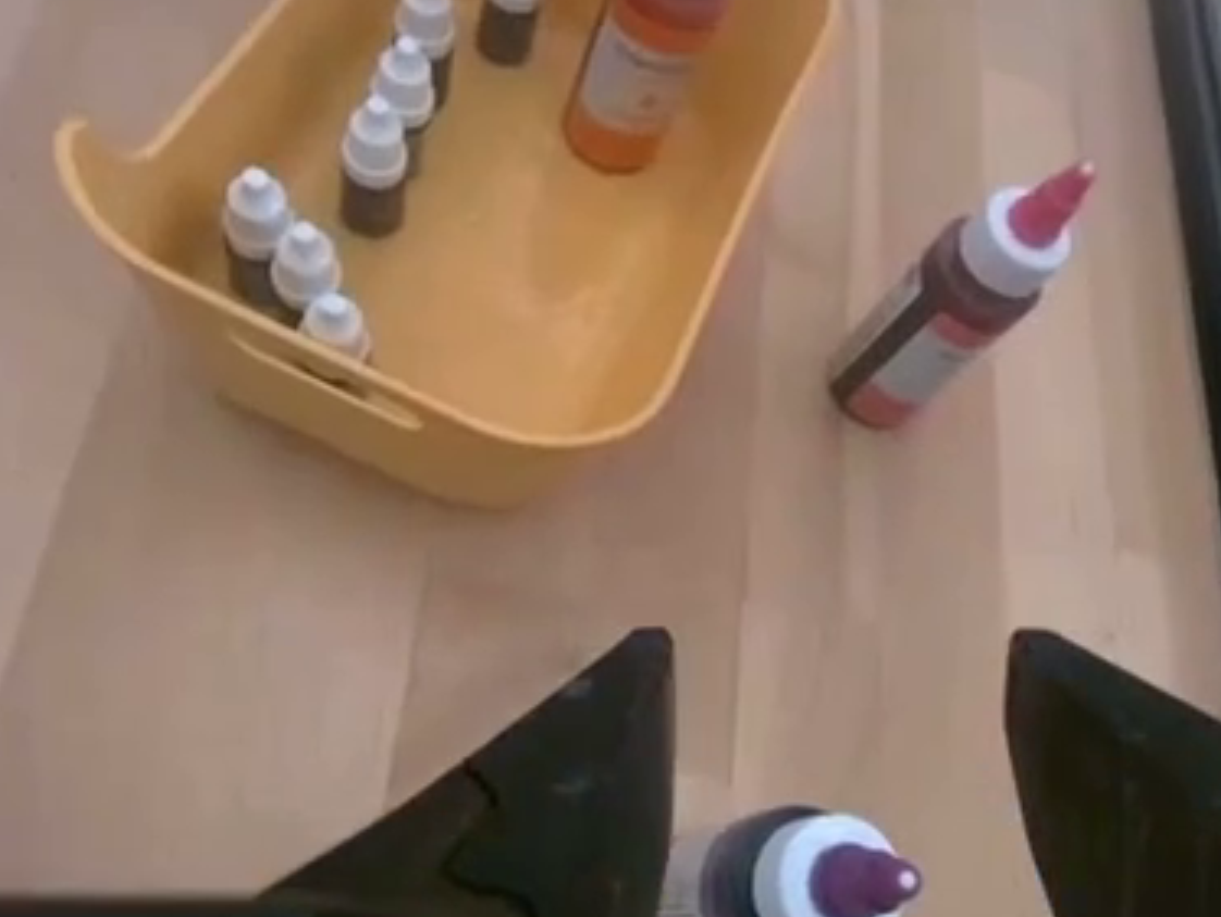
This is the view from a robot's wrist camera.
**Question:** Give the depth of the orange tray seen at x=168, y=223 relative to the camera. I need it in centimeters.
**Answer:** 27.1 centimeters

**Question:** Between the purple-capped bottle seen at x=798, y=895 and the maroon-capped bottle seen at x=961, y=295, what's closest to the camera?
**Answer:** the purple-capped bottle

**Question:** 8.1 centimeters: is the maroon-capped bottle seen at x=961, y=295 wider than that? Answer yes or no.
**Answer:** no

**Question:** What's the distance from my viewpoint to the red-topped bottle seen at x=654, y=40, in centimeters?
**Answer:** 31.1 centimeters

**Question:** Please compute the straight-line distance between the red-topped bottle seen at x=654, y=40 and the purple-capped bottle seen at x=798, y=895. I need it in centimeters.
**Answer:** 23.9 centimeters

